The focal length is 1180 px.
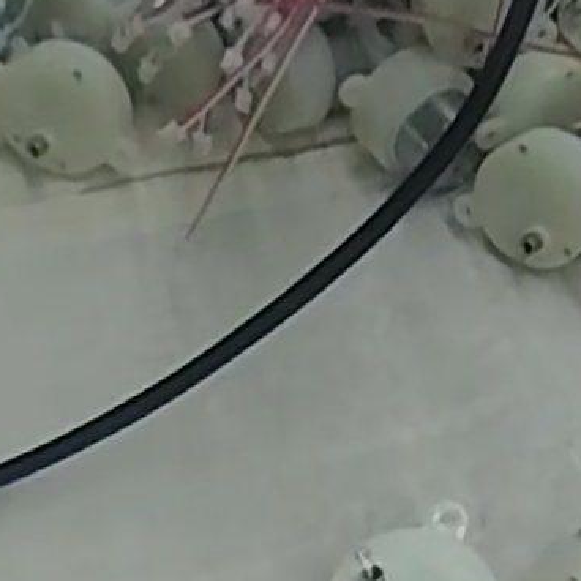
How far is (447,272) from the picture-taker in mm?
295

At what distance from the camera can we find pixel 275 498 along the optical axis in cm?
25.4

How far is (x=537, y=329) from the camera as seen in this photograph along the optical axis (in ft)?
0.930

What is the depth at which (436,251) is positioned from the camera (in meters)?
0.300

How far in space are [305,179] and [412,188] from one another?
0.074 metres

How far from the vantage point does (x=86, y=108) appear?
1.013ft

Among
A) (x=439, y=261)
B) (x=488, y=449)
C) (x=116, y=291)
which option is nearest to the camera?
(x=488, y=449)

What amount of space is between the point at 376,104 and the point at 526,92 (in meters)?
0.038

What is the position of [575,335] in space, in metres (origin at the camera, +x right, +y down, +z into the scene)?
(0.069, 0.011, 0.282)

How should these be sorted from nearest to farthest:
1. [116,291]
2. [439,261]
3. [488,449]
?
[488,449], [439,261], [116,291]

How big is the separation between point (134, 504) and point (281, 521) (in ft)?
0.101

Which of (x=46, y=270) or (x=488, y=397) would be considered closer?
(x=488, y=397)

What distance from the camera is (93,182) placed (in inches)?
12.54

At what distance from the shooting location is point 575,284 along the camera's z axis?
0.951 feet

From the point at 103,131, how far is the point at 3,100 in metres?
0.026

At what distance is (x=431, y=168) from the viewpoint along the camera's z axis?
0.240 m

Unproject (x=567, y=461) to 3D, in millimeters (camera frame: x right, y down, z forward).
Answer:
(62, 39, 259)

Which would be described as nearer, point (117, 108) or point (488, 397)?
point (488, 397)

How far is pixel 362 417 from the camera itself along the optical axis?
270 mm

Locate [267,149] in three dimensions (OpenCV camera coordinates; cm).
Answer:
(-0.6, -3.8, 32.2)

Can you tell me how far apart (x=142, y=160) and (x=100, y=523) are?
0.103 meters

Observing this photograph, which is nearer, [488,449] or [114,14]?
[488,449]
